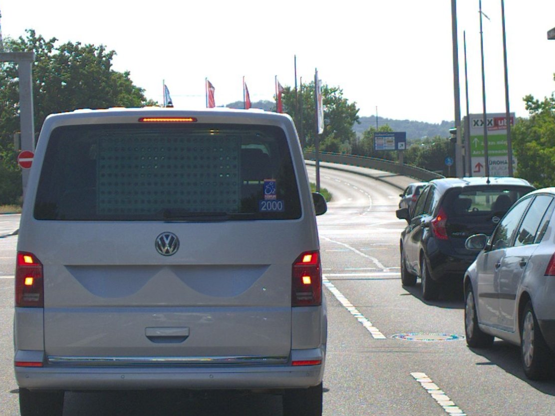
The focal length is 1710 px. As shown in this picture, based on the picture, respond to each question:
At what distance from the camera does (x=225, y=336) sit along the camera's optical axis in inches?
385

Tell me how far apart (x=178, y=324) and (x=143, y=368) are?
1.04ft

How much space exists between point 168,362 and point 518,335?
4788mm

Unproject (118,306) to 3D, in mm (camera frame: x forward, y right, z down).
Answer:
(9792, -913, 560)

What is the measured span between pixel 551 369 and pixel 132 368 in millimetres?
4178

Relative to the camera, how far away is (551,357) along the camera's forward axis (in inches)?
499

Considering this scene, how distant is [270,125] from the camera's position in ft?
32.8

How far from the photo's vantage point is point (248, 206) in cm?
986

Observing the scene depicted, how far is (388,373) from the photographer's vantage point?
1338 cm

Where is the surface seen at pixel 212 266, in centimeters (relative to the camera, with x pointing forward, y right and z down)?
(999, -38, 34)

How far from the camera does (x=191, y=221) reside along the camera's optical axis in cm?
983

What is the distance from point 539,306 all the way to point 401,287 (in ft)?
34.7

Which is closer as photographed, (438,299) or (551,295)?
(551,295)

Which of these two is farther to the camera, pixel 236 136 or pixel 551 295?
pixel 551 295

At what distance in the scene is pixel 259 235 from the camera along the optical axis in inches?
387

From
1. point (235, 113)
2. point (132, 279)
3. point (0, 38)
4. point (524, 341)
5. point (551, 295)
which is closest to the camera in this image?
point (132, 279)

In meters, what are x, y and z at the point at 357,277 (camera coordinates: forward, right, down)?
(25.49, 1.19, 1.03)

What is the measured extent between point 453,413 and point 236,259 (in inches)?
87.8

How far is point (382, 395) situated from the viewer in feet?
39.8

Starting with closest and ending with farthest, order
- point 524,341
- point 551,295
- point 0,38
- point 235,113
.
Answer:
point 235,113 < point 551,295 < point 524,341 < point 0,38

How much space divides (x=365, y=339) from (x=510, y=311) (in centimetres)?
244

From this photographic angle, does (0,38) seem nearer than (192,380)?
No

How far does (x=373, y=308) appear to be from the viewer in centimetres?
2014
